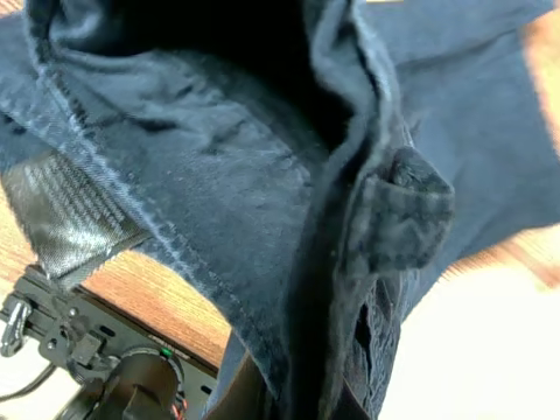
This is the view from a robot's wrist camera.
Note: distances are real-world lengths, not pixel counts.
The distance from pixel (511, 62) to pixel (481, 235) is 17 centimeters.
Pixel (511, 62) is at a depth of 36 centimeters.
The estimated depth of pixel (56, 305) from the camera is 35 centimeters.
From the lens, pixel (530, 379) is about 42 centimeters away.
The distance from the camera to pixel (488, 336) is 41 centimeters.
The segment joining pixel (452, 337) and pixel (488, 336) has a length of 4 centimeters.
